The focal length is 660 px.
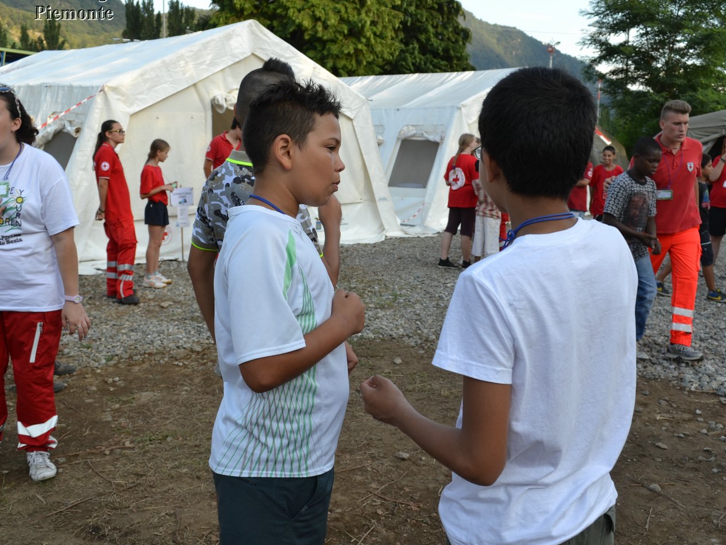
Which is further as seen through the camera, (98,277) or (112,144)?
(98,277)

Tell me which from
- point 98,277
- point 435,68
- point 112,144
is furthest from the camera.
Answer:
point 435,68

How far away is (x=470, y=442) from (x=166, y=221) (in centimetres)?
739

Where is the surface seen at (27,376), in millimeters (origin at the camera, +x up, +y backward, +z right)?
(-535, -3417, -1729)

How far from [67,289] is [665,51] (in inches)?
1148

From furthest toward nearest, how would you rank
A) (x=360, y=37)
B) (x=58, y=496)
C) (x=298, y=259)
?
(x=360, y=37)
(x=58, y=496)
(x=298, y=259)

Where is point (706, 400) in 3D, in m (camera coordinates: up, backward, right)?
(-0.98, -4.95, 2.62)

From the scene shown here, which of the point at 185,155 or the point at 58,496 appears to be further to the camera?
the point at 185,155

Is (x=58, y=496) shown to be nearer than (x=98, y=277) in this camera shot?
Yes

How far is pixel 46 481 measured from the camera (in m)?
3.55

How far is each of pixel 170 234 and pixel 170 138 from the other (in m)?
1.46

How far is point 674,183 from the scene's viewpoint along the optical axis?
540 cm

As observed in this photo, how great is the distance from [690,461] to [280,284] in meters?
3.42

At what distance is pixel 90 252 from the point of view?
942 cm

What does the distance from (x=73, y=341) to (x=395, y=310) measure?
3.28 meters

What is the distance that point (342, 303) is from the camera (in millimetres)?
1699

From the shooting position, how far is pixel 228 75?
10581mm

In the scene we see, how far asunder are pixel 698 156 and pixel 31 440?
17.6 ft

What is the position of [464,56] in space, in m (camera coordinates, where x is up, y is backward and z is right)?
(10.10, -30.57, 4.77)

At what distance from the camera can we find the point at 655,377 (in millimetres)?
5394

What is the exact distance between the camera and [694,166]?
17.9ft

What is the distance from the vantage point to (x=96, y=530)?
10.2ft

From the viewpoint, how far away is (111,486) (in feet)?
11.5
